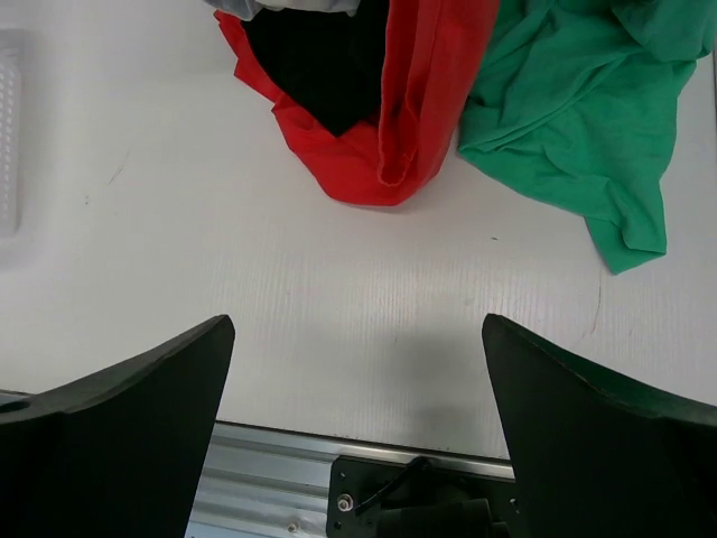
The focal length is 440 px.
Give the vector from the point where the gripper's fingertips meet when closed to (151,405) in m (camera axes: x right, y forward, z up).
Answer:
(-0.044, -0.055, -0.011)

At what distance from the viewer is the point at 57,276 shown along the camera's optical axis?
45.4cm

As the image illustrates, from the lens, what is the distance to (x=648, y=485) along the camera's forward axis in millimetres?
65

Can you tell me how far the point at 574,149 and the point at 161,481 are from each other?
0.359 m

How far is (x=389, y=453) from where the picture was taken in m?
0.373

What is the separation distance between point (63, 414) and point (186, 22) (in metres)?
0.497

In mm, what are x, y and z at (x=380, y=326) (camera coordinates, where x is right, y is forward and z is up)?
(18, 386, -46)

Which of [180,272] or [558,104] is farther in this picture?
[180,272]

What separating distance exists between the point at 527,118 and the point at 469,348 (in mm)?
192

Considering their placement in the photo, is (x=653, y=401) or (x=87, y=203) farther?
(x=87, y=203)

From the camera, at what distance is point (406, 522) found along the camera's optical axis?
24.7cm

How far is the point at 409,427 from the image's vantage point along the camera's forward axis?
0.374m

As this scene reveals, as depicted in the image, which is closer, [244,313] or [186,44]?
[244,313]

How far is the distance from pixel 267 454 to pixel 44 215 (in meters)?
0.348

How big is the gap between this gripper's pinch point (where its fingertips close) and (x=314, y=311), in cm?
25.3

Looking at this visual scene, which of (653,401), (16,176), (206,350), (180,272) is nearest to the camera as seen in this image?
(653,401)

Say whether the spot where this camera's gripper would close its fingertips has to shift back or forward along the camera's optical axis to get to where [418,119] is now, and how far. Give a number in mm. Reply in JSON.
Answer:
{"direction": "forward", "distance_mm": 123}

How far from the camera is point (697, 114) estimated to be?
34.7 centimetres

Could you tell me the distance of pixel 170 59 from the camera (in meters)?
0.453

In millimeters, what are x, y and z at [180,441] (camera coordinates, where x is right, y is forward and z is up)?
(-45, 109, -42)

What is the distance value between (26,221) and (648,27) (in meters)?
0.576

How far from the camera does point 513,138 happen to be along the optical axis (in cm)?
35.8

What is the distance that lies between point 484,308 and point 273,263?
19.4 cm

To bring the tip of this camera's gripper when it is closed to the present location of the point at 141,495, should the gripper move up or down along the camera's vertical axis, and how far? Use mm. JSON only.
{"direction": "down", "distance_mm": 29}

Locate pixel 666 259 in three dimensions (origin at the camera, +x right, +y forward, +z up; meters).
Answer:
(0.247, 0.349, 0.012)

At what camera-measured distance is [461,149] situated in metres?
0.378

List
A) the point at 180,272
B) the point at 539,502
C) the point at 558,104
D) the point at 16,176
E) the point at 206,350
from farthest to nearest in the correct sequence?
the point at 16,176 → the point at 180,272 → the point at 558,104 → the point at 206,350 → the point at 539,502
